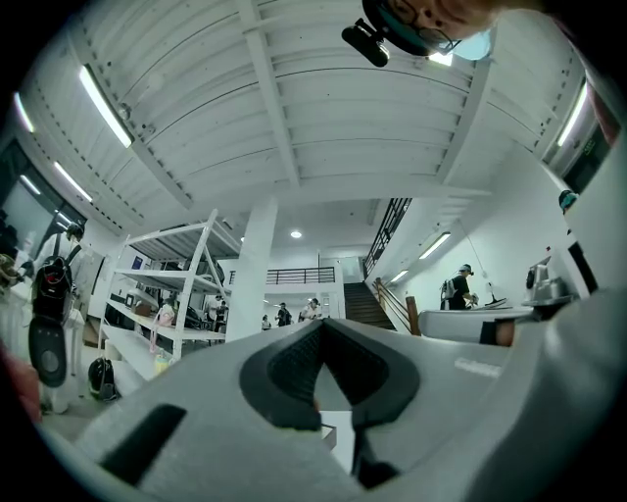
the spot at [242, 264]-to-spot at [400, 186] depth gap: 1.1 feet
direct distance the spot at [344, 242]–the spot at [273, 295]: 14.0 feet
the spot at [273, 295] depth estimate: 21.2 feet
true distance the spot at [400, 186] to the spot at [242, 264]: 6.6 feet
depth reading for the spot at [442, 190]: 5.3 feet
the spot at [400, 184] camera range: 5.5 feet
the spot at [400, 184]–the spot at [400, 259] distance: 9.5 feet
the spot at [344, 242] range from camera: 24.1 feet
